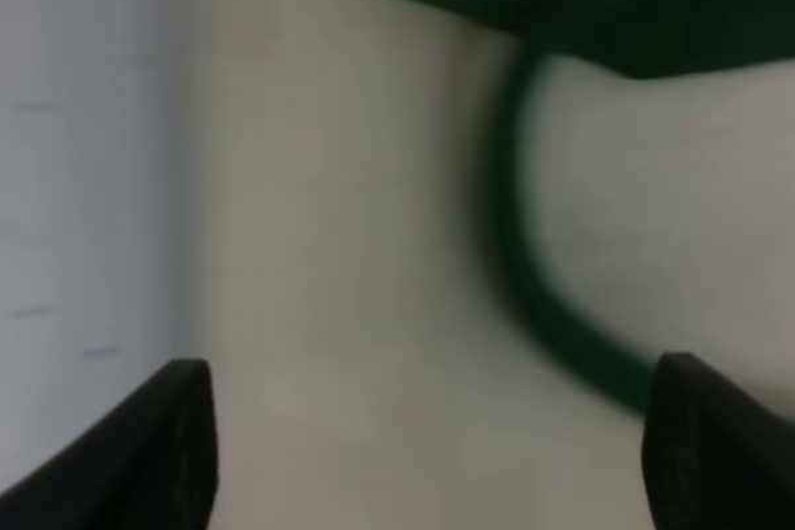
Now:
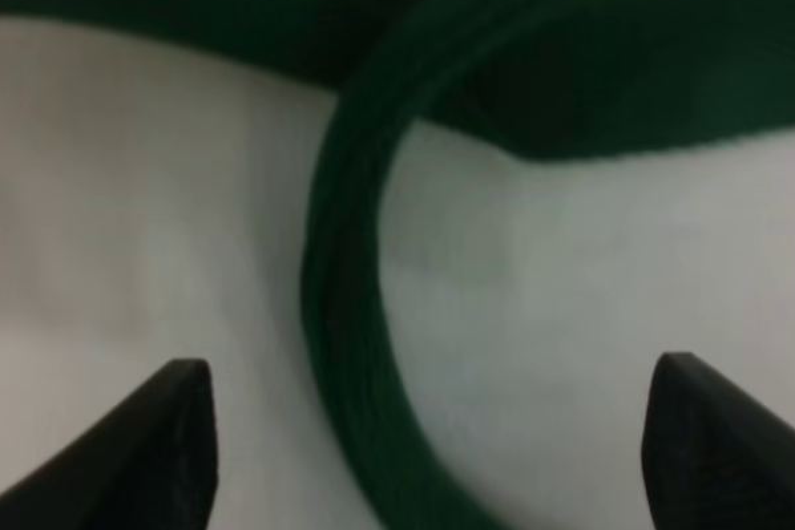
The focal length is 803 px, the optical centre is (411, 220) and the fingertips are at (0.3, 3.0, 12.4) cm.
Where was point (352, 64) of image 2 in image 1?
[522, 22]
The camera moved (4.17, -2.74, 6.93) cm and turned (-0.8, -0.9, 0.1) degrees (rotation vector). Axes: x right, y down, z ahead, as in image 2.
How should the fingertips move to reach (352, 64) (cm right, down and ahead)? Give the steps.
Match in image 1: (522, 22)
Lens distortion: small
Without the rotation = (522, 22) rotated by (0.8, 0.9, -0.1) degrees = (535, 9)
Parallax in x = 535 - 352 = 183 px
Pixels from centre = 535 - 411 = 124 px
Depth = (focal length * move right - pixels from centre * move ahead) / parallax = (803 * 4.17 - 124 * 6.93) / 183 = (3348.51 - 859.32) / 183 = 2489.19 / 183 = 13.6 cm
Right of the camera = (x - centre x) * depth / focal length = (352 - 411) * 13.6 / 803 = -1.0 cm
Down from the camera = (y - centre y) * depth / focal length = (64 - 220) * 13.6 / 803 = -2.6 cm
Offset = (right, down, depth) - fingertips = (-1.0, -2.6, 13.6) - (0.3, 3.0, 12.4) = (-1.3, -5.6, 1.2) cm
Would the fingertips close on that exact spot? no
